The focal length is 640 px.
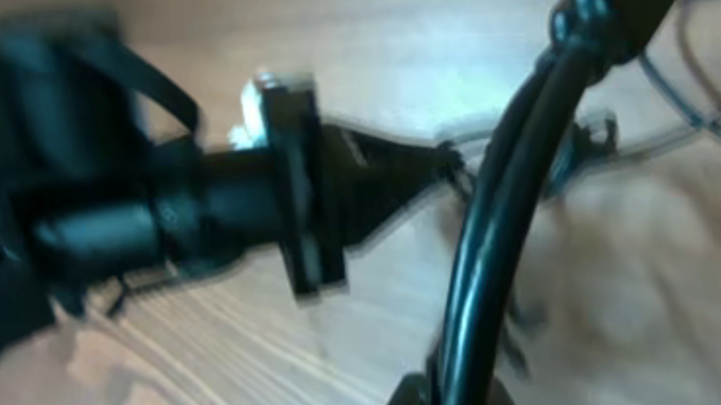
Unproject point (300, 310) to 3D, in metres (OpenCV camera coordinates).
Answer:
(-0.044, 0.084, 0.518)

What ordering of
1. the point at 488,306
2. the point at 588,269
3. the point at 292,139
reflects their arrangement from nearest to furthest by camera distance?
the point at 488,306
the point at 292,139
the point at 588,269

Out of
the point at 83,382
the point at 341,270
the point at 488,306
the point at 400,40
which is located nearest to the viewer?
the point at 488,306

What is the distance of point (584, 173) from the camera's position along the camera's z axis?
0.375m

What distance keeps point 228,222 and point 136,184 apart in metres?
0.042

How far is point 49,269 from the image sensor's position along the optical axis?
0.295m

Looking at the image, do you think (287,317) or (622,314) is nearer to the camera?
(622,314)

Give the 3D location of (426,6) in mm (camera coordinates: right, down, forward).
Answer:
(53, -154, 492)

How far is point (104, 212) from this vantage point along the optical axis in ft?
0.968

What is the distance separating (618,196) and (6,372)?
30.21 inches

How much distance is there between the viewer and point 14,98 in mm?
271

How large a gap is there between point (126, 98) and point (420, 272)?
0.229m

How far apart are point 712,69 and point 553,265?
5.80 inches

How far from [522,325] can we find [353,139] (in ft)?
0.510

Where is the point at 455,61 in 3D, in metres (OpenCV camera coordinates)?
(0.071, -0.104, 0.461)

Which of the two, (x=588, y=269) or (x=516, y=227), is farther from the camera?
(x=588, y=269)

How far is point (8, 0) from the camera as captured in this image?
32.29 inches

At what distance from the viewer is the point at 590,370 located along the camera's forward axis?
1.149 feet

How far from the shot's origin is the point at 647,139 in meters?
0.351

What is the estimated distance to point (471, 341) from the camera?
0.263ft

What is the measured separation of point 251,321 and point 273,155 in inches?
11.36

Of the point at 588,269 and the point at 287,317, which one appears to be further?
the point at 287,317

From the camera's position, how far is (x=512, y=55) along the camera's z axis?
0.428 m
